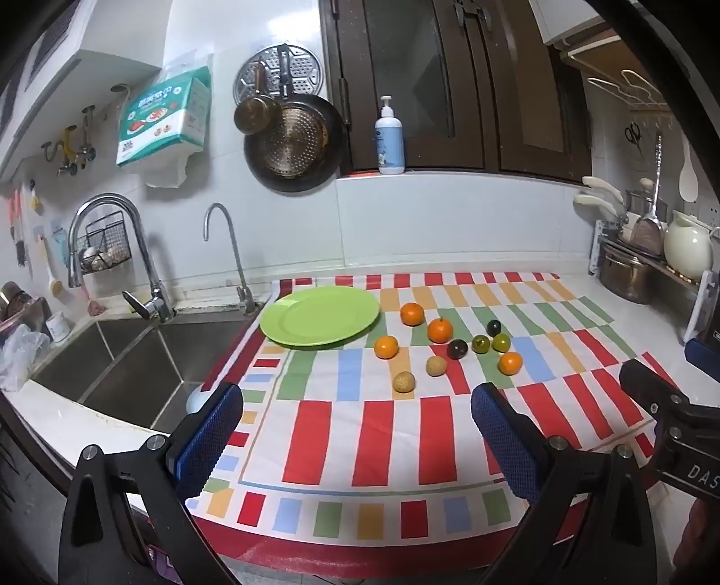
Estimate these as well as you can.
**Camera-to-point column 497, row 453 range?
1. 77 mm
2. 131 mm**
1

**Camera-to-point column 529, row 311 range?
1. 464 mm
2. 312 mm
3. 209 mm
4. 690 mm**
1

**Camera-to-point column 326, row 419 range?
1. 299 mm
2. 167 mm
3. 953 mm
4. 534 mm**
1

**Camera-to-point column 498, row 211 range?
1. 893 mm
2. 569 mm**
2

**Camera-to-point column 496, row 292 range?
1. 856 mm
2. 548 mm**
2

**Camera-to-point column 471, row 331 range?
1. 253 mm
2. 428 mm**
2

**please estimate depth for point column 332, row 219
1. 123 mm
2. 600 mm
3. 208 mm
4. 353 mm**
2

